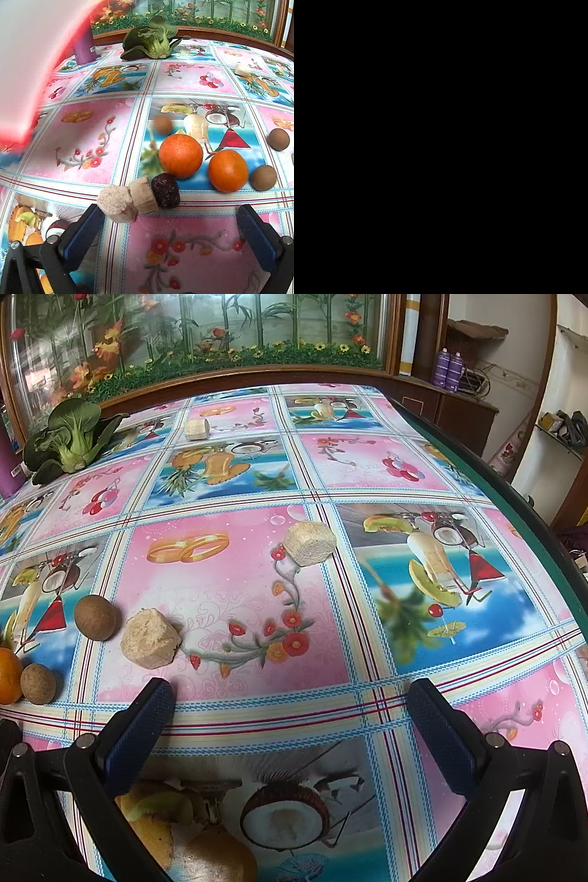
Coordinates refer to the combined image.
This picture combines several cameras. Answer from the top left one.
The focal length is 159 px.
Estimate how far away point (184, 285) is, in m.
0.081
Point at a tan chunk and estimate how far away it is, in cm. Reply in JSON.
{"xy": [143, 196], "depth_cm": 10.1}
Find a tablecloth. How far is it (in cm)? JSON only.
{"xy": [89, 141], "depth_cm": 15.5}
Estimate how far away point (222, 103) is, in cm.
19.2
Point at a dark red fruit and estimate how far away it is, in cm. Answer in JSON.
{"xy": [165, 190], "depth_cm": 10.7}
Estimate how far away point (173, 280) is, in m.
0.083
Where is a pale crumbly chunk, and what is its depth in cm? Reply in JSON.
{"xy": [116, 203], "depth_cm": 9.9}
